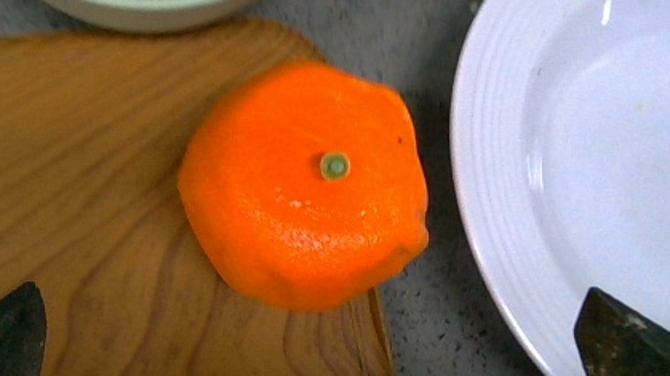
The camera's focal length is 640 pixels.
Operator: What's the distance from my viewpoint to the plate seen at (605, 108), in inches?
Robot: 10.1 inches
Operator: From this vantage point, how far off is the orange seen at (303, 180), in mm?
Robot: 166 millimeters
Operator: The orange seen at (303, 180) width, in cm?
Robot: 6.8 centimeters
